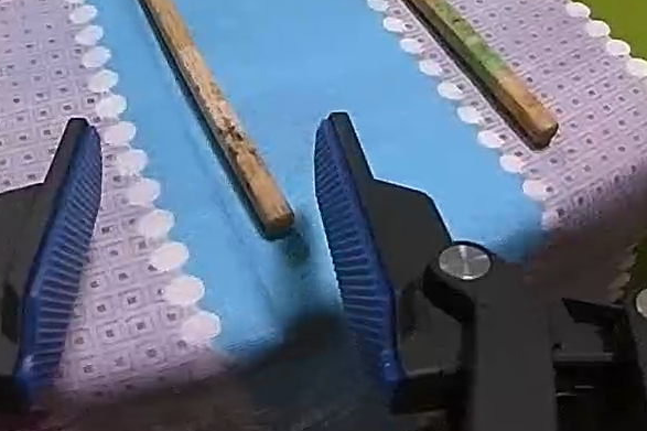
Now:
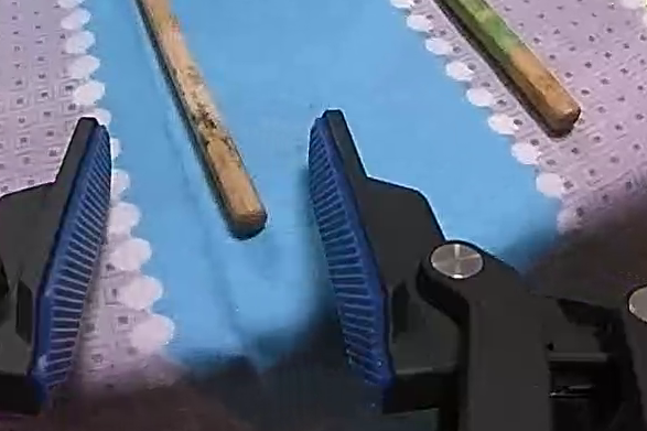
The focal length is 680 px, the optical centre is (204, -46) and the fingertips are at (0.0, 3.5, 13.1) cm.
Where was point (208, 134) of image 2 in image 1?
[236, 146]
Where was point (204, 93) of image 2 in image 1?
[227, 107]
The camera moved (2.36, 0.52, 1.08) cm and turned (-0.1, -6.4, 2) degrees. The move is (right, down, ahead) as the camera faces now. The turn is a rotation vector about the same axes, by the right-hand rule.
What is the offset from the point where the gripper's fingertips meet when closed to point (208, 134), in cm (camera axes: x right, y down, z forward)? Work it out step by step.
In image 1: (236, 146)
Lens distortion: small
With the camera's turn undone = (236, 146) rotated by (0.1, 6.4, -2) degrees = (320, 144)
Disparity in x = 320 - 208 = 112 px
Pixels from centre = 320 - 204 = 116 px
Depth = (focal length · move right - pixels from centre · move ahead) / disparity = (680 · 2.36 - 116 · 1.08) / 112 = (1604.8 - 125.28) / 112 = 1479.52 / 112 = 13.2 cm
Right of the camera = (x - centre x) · depth / focal length = (208 - 204) · 13.2 / 680 = 0.1 cm
Down from the camera = (y - centre y) · depth / focal length = (134 - (-46)) · 13.2 / 680 = 3.5 cm
From the fingertips = (right, down, depth) - fingertips = (0.1, 3.5, 13.2) - (0.0, 3.5, 13.1) = (0.1, 0.0, 0.1) cm
If I closed now, would that point be between the fingertips? yes
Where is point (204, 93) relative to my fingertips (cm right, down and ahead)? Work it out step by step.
In image 1: (227, 107)
Lens distortion: small
With the camera's turn undone = (227, 107) rotated by (0.1, 6.4, -2) degrees = (309, 105)
Disparity in x = 309 - 204 = 105 px
Pixels from centre = 309 - 204 = 105 px
Depth = (focal length · move right - pixels from centre · move ahead) / disparity = (680 · 2.36 - 105 · 1.08) / 105 = (1604.8 - 113.4) / 105 = 1491.4 / 105 = 14.2 cm
Right of the camera = (x - centre x) · depth / focal length = (204 - 204) · 14.2 / 680 = 0.0 cm
Down from the camera = (y - centre y) · depth / focal length = (93 - (-46)) · 14.2 / 680 = 2.9 cm
From the fingertips = (right, down, depth) - fingertips = (0.0, 2.9, 14.2) - (0.0, 3.5, 13.1) = (0.0, -0.6, 1.1) cm
If I closed now, would that point be between the fingertips? maybe
